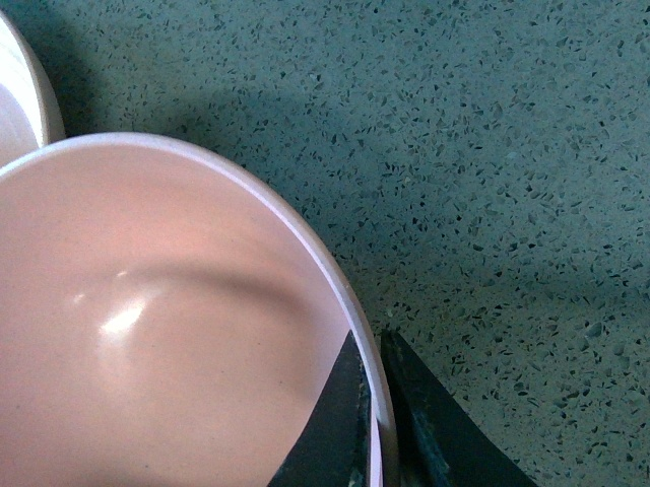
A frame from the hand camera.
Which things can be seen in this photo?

Two bowls, dark gripper fingers, speckled surface

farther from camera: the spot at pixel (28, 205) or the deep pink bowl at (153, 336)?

The deep pink bowl at (153, 336)

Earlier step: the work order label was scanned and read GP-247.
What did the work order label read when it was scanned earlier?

The work order label read GP-247.

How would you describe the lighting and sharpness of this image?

The lighting is dim and uneven, and the picture looks slightly soft and grainy.

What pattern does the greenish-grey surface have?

Dark and light speckles

